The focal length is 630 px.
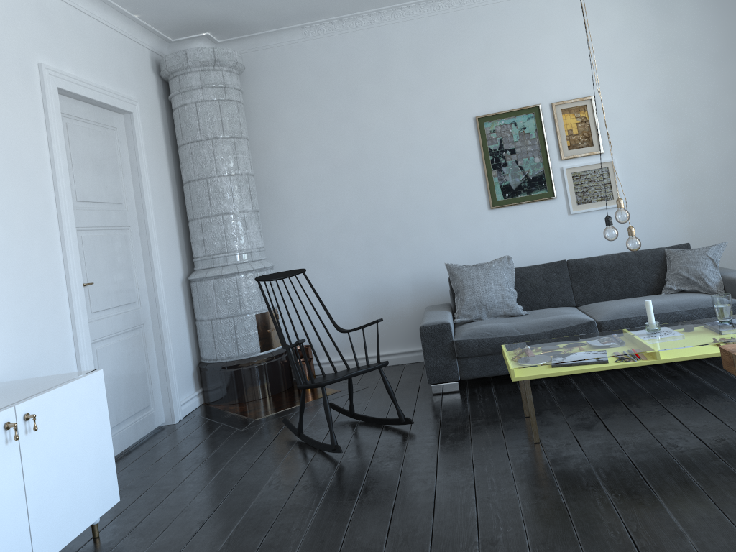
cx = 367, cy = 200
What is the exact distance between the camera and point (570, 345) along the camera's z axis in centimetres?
1077

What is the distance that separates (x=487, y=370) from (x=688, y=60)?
124 inches

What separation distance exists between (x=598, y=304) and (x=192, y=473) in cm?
307

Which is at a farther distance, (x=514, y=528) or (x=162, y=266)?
(x=162, y=266)

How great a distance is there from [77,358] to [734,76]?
210 inches

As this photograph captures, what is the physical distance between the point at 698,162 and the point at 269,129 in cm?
369

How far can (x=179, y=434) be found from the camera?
437 cm

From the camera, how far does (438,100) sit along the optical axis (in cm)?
557

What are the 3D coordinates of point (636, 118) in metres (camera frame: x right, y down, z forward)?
(2.26, -0.69, 5.33)

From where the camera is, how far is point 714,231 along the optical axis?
17.1ft

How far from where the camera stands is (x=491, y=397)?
409cm

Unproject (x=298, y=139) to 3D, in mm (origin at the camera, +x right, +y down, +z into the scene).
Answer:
(-627, -549, 5725)

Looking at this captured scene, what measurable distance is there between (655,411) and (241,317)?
307 cm

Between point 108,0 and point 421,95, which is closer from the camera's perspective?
point 108,0

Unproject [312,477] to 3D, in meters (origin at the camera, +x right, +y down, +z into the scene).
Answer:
(-0.28, 1.39, 3.18)

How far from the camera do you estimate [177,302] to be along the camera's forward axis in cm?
509

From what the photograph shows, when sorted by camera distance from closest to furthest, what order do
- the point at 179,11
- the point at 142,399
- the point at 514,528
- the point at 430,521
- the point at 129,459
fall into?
the point at 514,528 → the point at 430,521 → the point at 129,459 → the point at 142,399 → the point at 179,11

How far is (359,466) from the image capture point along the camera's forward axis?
10.6 ft

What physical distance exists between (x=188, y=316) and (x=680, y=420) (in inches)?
145

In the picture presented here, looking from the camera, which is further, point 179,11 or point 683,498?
point 179,11

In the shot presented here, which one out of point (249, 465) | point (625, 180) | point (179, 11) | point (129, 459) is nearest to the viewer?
point (249, 465)

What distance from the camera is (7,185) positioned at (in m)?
3.35

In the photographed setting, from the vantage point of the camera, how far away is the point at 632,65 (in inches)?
211
